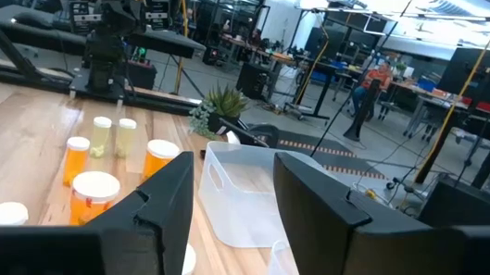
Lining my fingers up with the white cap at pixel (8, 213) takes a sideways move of 17 cm to the left.
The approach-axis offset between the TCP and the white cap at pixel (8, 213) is 10 cm.
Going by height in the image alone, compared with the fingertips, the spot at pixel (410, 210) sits lower.
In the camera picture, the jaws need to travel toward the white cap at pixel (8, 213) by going down.
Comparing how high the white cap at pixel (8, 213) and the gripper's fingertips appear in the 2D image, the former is lower.
